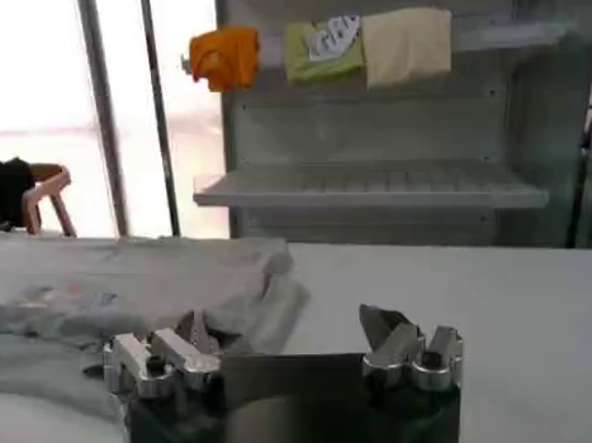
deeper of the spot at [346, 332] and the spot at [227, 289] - the spot at [227, 289]
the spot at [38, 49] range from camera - 1.86 meters
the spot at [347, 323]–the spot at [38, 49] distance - 2.11 meters
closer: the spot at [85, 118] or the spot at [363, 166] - the spot at [363, 166]
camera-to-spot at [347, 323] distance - 0.38 meters
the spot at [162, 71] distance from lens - 1.72 meters
